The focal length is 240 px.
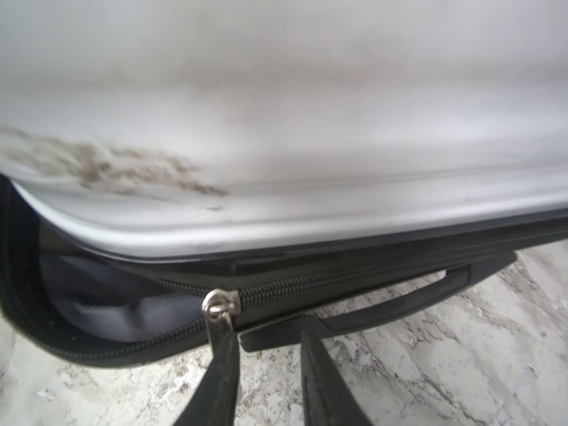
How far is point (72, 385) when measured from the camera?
0.16 meters

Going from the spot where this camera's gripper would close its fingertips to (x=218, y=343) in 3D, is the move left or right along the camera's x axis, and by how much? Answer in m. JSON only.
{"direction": "left", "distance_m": 0.023}

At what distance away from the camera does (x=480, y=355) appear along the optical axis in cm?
25.0

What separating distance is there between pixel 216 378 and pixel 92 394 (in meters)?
0.17

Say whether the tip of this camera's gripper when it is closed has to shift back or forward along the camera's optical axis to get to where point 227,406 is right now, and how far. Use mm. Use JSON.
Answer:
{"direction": "back", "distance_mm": 22}

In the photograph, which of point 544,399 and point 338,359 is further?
point 544,399

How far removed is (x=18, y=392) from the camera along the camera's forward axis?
0.511 feet

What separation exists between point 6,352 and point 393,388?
312mm

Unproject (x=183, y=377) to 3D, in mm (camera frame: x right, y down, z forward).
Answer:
(-80, 121, 183)

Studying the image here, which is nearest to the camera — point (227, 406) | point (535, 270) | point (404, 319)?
point (227, 406)

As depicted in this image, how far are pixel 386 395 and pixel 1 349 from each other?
0.31 meters

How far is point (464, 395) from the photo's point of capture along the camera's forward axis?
23.2 centimetres

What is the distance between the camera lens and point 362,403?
20.8cm

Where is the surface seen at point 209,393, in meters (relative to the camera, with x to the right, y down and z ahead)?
(-0.021, 0.046, 0.065)

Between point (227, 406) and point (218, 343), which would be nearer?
point (227, 406)

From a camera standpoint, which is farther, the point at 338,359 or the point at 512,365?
the point at 512,365

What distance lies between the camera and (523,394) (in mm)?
245

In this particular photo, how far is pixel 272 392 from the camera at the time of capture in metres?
0.19

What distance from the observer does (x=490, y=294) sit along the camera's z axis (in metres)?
0.28

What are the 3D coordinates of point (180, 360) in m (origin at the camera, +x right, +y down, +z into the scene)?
(-0.084, 0.111, 0.186)

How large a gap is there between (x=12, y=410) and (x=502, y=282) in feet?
1.51

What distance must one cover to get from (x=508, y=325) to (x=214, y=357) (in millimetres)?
328

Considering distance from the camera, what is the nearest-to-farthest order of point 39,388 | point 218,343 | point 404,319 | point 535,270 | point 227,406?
point 227,406, point 218,343, point 39,388, point 404,319, point 535,270

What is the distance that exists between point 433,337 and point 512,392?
0.08 m

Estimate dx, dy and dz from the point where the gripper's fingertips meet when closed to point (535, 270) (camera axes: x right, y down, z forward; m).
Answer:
(0.301, 0.013, 0.212)

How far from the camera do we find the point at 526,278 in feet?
0.98

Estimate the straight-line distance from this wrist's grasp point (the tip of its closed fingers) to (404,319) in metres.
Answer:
0.20
